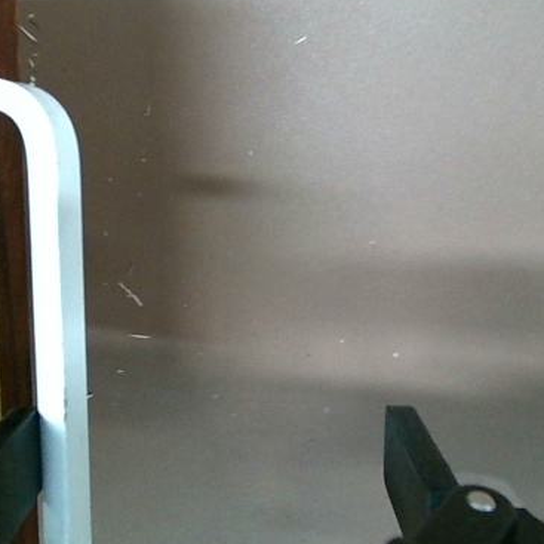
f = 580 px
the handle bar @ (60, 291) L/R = left
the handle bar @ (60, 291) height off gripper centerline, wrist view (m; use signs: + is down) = -0.05
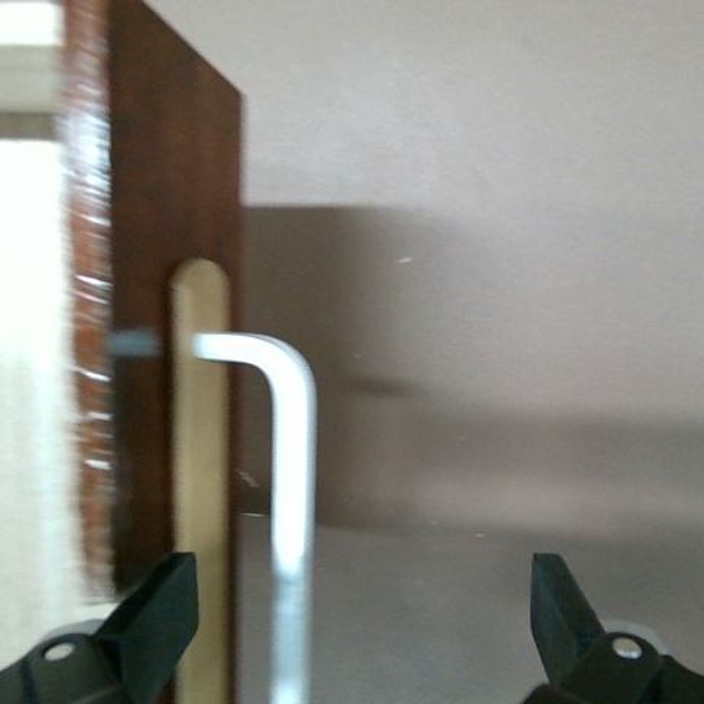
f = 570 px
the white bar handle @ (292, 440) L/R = left
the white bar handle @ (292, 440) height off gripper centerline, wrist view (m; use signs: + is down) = -0.04
